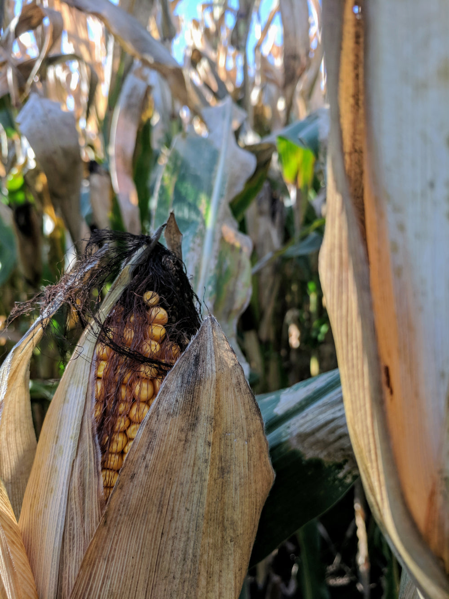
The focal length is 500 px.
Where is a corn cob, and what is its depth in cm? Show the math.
Location: (130, 382)
Endpoints: (105, 497), (151, 290)
Span in pixels = sqrt((151 - 105)^2 + (497 - 290)^2) = 212 px
True span ≈ 9.9 cm
Depth = focal length * true span / span in pixels = 500 * 9.9 / 212 = 23.3 cm
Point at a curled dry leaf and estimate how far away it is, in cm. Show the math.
Location: (211, 214)
Endpoints: (204, 111), (244, 365)
Span in pixels = sqrt((244 - 204)^2 + (365 - 111)^2) = 257 px
True span ≈ 19.1 cm
Depth = focal length * true span / span in pixels = 500 * 19.1 / 257 = 37.2 cm
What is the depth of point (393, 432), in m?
0.165
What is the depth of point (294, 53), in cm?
51.3
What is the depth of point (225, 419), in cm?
20.9
